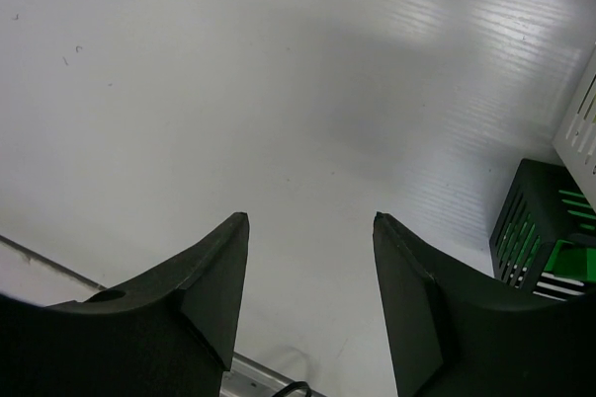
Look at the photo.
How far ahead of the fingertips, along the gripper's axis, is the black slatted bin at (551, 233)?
1.3 cm
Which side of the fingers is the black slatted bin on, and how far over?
right 11.4 cm
